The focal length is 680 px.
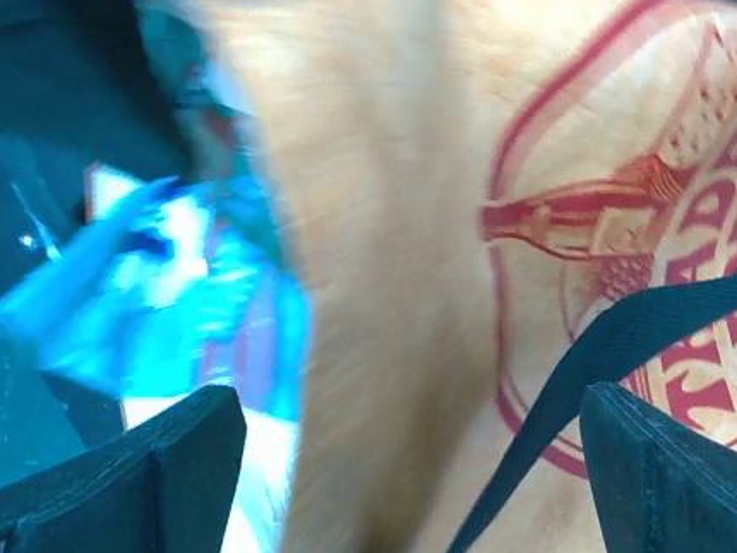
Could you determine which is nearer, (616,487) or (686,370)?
(616,487)

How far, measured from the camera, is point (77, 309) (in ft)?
0.600

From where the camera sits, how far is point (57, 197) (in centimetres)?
49.5

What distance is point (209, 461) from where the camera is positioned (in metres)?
0.130

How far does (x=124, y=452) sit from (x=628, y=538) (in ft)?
0.281

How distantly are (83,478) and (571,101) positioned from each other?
0.145m

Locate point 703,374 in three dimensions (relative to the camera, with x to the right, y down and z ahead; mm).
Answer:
(117, 34, 223)

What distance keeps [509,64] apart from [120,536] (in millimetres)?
138

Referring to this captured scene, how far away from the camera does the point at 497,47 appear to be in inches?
6.72

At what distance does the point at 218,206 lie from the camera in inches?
7.78

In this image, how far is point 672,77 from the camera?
0.179 m

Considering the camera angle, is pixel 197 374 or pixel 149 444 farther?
pixel 197 374

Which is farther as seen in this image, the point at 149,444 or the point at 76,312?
the point at 76,312

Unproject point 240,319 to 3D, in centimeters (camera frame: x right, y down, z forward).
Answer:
(-3.6, 1.2, 19.7)

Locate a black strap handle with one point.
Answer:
(659, 327)

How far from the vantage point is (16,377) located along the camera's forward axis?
50.2cm

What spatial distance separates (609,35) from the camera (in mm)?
174

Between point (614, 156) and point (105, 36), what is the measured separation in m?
0.131
